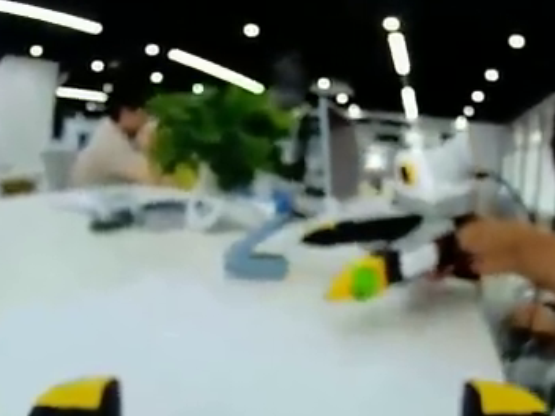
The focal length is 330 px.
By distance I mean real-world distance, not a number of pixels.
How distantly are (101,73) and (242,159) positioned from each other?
21.491 ft

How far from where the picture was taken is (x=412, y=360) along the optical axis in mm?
203

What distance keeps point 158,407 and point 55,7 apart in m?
4.790

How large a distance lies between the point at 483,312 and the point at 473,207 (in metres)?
0.108

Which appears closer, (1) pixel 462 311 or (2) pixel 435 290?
(1) pixel 462 311

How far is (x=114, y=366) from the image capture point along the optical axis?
0.571 ft

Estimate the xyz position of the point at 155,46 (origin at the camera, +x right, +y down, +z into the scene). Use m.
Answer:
(-1.994, -2.612, 4.733)

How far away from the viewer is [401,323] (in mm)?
259

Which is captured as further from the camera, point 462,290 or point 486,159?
point 486,159

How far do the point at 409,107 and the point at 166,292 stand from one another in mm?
6367

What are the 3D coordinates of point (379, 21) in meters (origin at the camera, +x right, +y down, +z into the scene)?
(1.192, -2.317, 3.537)

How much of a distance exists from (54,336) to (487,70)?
212.68 inches

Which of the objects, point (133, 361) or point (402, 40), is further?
point (402, 40)

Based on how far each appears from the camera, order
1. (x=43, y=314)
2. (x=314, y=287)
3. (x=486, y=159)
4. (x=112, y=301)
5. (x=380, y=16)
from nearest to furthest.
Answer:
(x=43, y=314), (x=112, y=301), (x=314, y=287), (x=380, y=16), (x=486, y=159)

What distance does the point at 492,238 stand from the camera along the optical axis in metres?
0.279

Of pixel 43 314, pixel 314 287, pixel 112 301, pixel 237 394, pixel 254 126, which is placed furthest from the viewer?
pixel 254 126

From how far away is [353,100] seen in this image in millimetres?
6010

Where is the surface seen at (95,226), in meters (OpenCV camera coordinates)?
(-0.310, 0.026, 0.512)

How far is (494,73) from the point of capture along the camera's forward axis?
412.9 centimetres

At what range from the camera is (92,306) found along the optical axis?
248 mm

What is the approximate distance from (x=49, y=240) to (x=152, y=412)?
16.19 inches

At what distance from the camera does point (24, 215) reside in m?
0.595

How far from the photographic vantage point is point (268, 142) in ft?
1.971
